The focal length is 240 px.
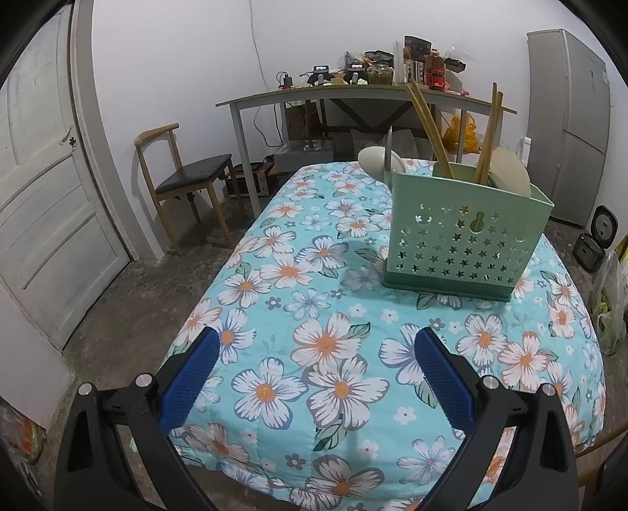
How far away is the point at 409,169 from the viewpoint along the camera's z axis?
1.645 feet

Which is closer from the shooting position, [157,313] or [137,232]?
[157,313]

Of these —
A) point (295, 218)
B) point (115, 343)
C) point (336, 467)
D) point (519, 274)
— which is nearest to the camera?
point (336, 467)

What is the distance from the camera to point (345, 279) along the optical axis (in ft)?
0.934

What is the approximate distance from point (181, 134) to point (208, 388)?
1.484m

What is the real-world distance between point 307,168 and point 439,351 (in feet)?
1.895

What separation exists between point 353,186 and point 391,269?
0.271m

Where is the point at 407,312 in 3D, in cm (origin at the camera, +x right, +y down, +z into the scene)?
(9.8, 5.0, 23.8)

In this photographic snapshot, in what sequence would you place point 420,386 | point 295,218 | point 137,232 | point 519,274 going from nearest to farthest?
point 420,386
point 519,274
point 295,218
point 137,232

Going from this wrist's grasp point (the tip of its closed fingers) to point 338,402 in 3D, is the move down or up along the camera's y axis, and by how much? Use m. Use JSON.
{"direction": "down", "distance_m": 0.078}

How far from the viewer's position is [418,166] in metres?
0.507

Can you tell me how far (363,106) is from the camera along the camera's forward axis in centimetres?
144.8

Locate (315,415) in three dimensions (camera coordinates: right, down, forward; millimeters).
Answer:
(1, 121, 168)

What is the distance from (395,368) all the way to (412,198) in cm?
15.2

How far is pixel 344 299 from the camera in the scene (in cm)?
26.1

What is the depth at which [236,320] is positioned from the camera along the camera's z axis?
0.249 metres

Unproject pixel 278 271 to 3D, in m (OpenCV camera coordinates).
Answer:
(-0.045, 0.008, 0.302)

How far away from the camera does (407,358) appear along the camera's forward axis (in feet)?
0.647

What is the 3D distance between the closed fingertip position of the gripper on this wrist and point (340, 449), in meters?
0.109

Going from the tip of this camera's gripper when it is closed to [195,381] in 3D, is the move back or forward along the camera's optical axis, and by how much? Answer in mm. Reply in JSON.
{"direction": "back", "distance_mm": 53}

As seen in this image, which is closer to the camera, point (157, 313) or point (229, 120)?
point (157, 313)

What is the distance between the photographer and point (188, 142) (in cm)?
121.3

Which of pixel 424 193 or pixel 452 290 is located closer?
pixel 424 193

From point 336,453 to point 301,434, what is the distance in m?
0.032

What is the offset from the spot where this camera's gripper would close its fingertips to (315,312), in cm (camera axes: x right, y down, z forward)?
(0.2, 1.5, 12.0)

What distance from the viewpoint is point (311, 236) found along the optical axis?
1.164 ft

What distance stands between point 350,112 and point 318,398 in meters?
1.790
